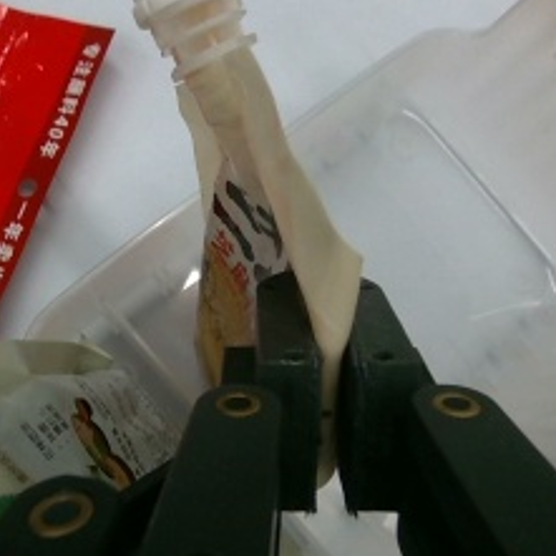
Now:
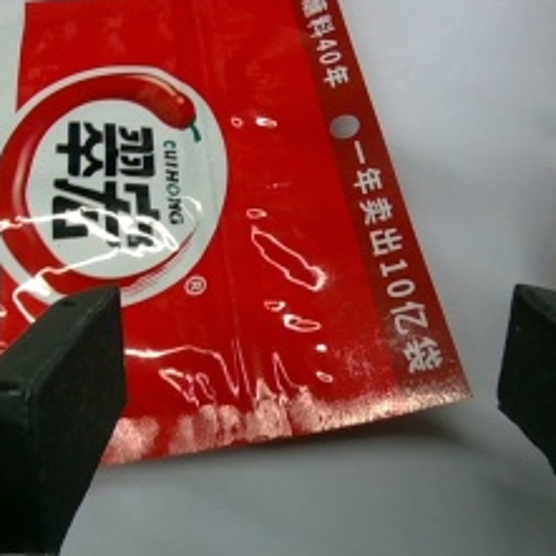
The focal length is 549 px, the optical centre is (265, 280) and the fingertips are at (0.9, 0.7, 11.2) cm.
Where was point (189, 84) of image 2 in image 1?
out of view
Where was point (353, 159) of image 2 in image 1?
[15, 213]
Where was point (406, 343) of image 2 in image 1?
out of view
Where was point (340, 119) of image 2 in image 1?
[29, 181]
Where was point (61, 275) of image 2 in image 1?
out of view
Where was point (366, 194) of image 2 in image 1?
[5, 239]
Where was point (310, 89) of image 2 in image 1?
[29, 148]
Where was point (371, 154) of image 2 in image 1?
[26, 215]
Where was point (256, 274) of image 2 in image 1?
out of view
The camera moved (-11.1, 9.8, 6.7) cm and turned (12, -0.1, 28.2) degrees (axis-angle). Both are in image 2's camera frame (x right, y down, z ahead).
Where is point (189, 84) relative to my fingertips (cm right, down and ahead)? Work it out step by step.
Match in image 1: out of view, so can't triangulate
Estimated depth ~ 16.5 cm
Right of the camera = (x - centre x) * depth / focal length = (189 - 265) * 16.5 / 549 = -2.3 cm
Down from the camera = (y - centre y) * depth / focal length = (84 - 280) * 16.5 / 549 = -5.9 cm
From the fingertips = (right, down, depth) - fingertips = (-2.3, -5.9, 16.5) - (0.9, 0.7, 11.2) = (-3.2, -6.6, 5.3) cm
Is that point where the fingertips would close? no
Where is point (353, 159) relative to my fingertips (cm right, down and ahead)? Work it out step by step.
Match in image 1: (15, 213)
Lens distortion: small
Without the rotation = (15, 213) rotated by (-12, 0.1, -28.2) degrees = (37, 452)
Shift in x = 37 - 353 = -316 px
Pixels from centre = 37 - 265 = -228 px
Depth = (focal length * move right - pixels from centre * move ahead) / shift = (549 * (-11.1) - (-228) * 6.7) / (-316) = (-6093.9 - (-1527.6)) / (-316) = -4566.3 / (-316) = 14.5 cm
Right of the camera = (x - centre x) * depth / focal length = (353 - 265) * 14.5 / 549 = 2.3 cm
Down from the camera = (y - centre y) * depth / focal length = (159 - 280) * 14.5 / 549 = -3.2 cm
From the fingertips = (right, down, depth) - fingertips = (2.3, -3.2, 14.5) - (0.9, 0.7, 11.2) = (1.4, -3.9, 3.3) cm
Is that point where the fingertips would close? no
